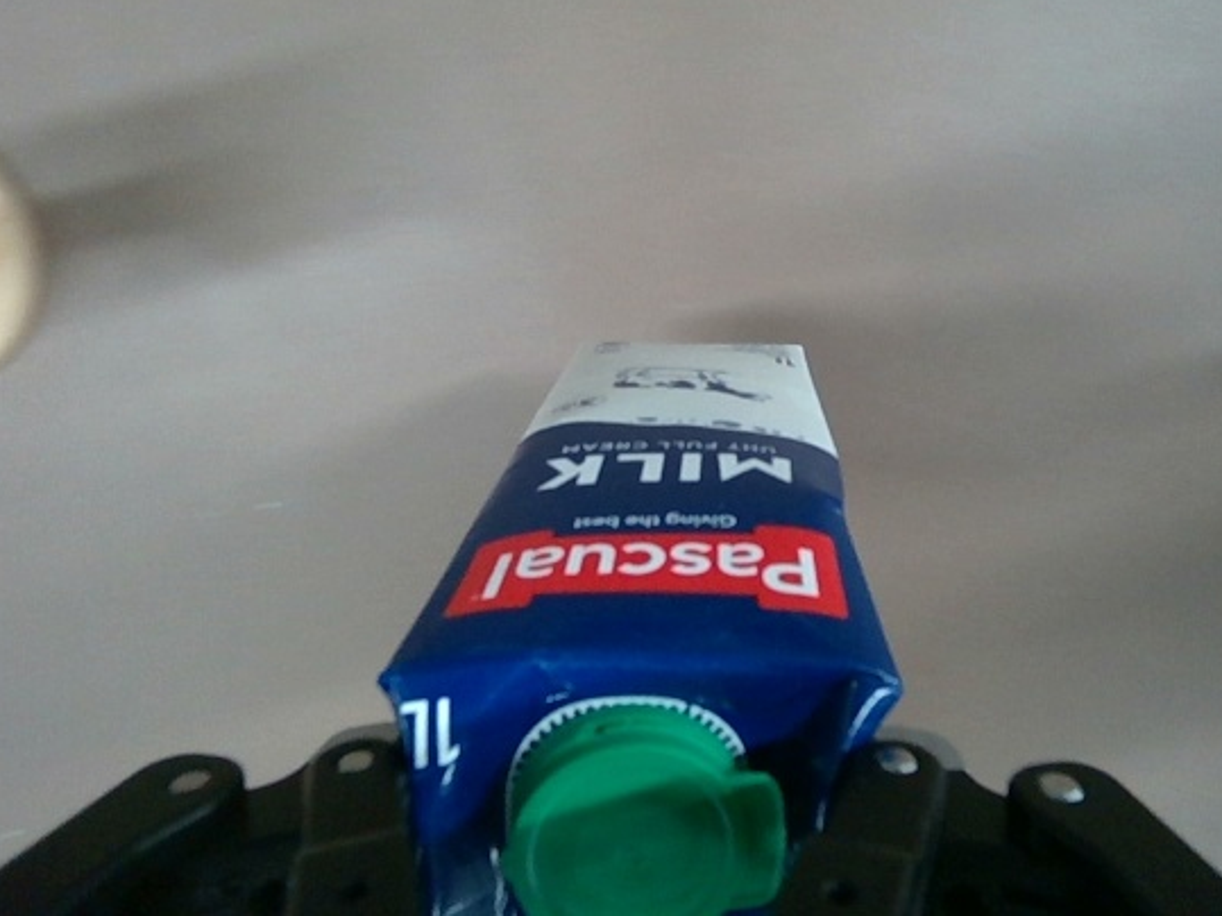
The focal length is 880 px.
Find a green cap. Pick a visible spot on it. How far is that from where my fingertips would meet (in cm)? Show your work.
Where the fingertips would meet: pixel (654, 713), depth ≈ 16.4 cm
Green cap: pixel (640, 819), depth ≈ 10.4 cm
Ahead = object depth - fingertip depth = 10.4 - 16.4 = -6.0 cm
Right of the fingertips ≈ 0.2 cm
Down from the fingertips ≈ -1.0 cm
Straight-line distance = √(ahead² + right² + down²) = √((-6.0)² + 0.2² + (-1.0)²) = 6.1 cm
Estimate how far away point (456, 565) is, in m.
0.135
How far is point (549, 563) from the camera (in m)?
0.130
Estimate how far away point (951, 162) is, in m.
0.389
